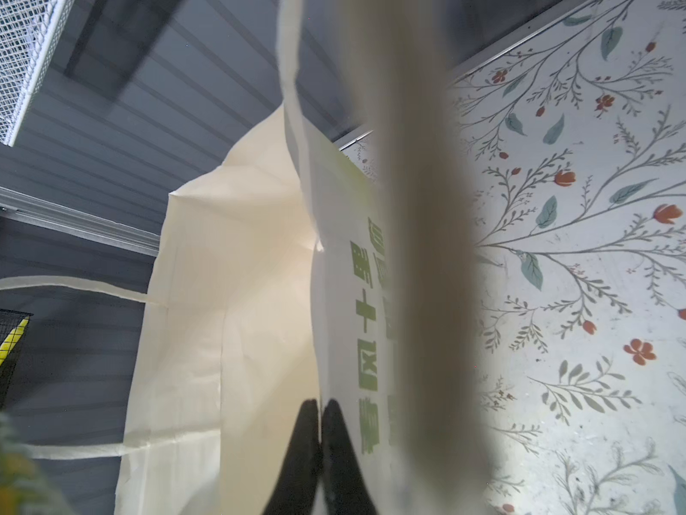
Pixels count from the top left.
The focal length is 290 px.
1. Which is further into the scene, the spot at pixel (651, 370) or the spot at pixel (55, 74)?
That would be the spot at pixel (55, 74).
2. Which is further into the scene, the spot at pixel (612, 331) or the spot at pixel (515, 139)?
That would be the spot at pixel (515, 139).
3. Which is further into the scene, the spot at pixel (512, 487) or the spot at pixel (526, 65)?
That would be the spot at pixel (526, 65).
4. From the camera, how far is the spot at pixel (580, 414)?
About 10.0 inches from the camera.
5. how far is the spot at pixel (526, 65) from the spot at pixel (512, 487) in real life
It's about 15.9 inches.
